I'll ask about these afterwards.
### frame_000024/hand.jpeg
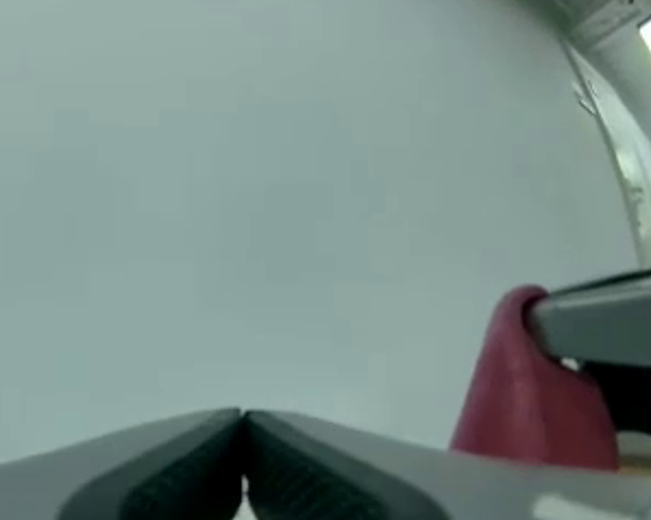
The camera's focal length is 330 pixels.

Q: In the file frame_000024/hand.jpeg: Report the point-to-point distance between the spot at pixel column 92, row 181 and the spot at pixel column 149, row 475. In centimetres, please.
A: 47.4 cm
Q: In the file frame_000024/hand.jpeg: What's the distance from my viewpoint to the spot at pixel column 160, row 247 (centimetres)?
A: 42.3 cm
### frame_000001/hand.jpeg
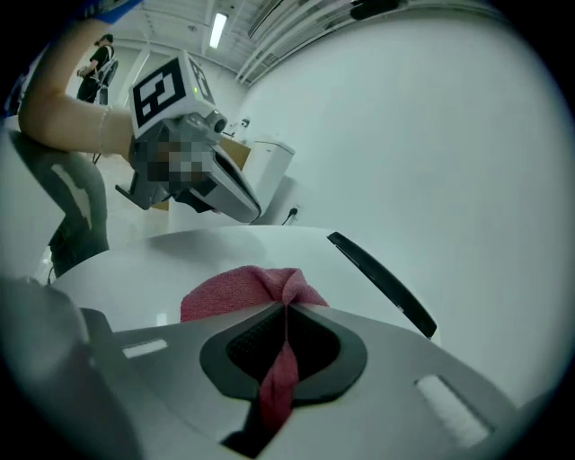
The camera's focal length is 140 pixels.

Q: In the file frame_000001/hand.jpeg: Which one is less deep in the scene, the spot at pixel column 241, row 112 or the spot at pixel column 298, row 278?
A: the spot at pixel column 298, row 278
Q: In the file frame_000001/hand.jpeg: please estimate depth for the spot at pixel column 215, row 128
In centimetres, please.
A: 12.0 cm
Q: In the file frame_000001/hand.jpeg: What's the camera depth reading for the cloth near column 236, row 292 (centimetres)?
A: 10.9 cm
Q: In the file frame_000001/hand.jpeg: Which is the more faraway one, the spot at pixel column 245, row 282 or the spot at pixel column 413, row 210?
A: the spot at pixel column 413, row 210
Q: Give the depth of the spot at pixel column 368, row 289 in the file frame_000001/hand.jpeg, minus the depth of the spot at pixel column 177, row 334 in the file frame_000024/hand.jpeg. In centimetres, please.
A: -21.8 cm
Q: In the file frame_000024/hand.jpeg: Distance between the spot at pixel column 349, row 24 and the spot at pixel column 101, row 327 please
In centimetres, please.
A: 89.3 cm
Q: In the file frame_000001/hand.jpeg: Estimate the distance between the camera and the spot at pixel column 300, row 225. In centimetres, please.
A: 70.5 cm
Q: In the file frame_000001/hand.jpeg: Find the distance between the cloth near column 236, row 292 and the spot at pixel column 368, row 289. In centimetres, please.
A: 20.1 cm
